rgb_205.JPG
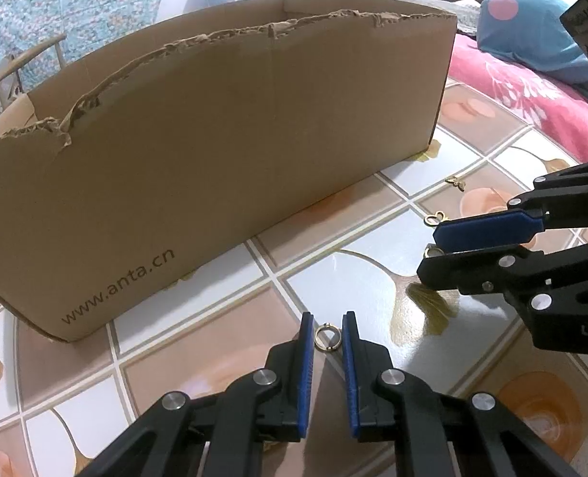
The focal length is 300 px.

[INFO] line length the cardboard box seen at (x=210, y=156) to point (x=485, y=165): 20.7 cm
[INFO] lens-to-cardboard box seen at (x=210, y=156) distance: 11.7 cm
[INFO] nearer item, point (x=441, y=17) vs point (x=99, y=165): Point (x=99, y=165)
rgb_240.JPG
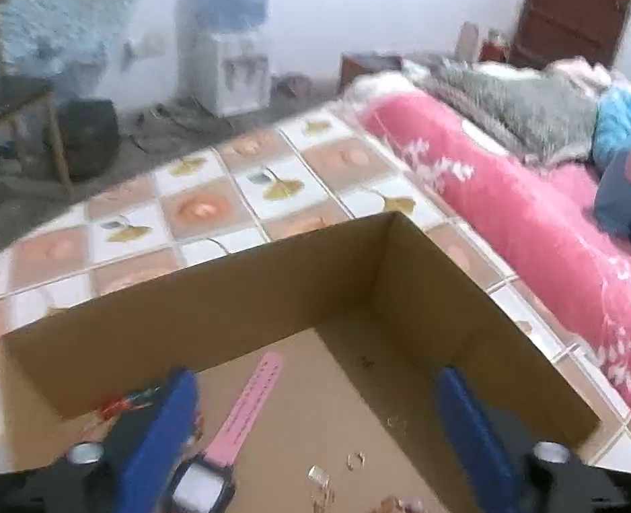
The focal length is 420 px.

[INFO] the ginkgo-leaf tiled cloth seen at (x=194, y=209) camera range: 47.6 cm
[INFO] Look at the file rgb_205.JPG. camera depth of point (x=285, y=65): 10.5 cm
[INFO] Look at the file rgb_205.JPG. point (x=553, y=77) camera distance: 34.0 cm
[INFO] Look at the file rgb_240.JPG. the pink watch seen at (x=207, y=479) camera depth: 24.1 cm
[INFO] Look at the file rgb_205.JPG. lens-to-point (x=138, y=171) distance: 10.1 cm
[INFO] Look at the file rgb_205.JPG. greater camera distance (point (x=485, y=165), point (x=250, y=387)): Point (x=485, y=165)
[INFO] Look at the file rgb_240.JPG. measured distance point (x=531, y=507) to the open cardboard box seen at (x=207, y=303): 24.5 cm
